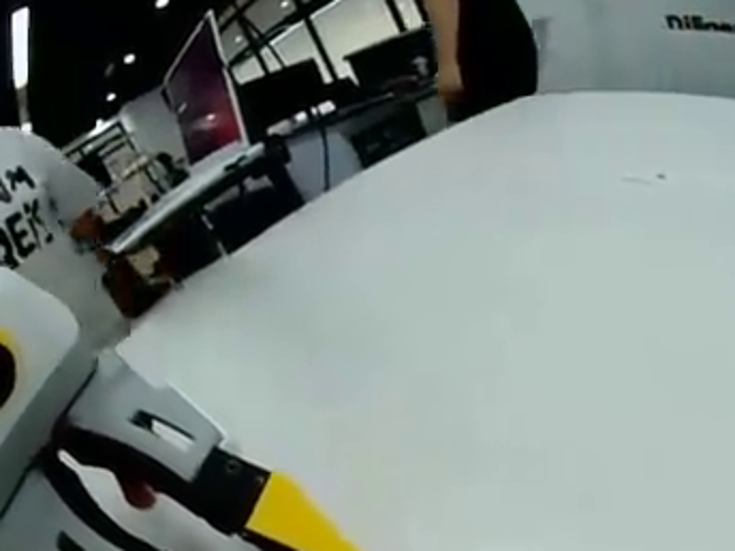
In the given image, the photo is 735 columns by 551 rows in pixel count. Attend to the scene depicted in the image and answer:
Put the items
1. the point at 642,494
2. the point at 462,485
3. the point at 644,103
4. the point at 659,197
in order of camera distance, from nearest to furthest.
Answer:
the point at 642,494 < the point at 462,485 < the point at 659,197 < the point at 644,103

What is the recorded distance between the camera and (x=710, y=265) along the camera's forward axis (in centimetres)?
22.3

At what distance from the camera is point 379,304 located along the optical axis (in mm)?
320

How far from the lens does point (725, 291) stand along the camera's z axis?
0.657 feet

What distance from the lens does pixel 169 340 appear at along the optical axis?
1.433ft

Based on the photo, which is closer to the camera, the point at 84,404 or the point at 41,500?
the point at 41,500

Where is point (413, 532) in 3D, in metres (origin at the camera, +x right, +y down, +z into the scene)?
(0.018, 0.098, 0.153)

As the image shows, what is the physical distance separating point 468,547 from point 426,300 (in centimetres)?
18.1

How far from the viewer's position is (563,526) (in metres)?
0.131

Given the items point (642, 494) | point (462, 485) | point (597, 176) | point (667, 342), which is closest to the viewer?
point (642, 494)

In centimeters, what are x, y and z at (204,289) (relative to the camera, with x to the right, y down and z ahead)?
(-19.8, 1.0, 53.0)

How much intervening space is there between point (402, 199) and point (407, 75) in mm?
2111

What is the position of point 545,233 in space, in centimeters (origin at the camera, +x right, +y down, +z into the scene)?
(13.2, -3.7, 32.4)

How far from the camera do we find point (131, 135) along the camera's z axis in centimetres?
385.3

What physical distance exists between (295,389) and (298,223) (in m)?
0.368

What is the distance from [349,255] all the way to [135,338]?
0.288 m

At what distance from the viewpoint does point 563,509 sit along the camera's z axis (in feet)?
0.452

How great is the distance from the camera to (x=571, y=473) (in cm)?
15.0

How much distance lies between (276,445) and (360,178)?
20.57 inches

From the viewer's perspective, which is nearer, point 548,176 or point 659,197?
point 659,197

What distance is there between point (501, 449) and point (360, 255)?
0.263 m

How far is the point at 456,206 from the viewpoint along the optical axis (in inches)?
17.14

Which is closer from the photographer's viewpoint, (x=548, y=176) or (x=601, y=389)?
(x=601, y=389)
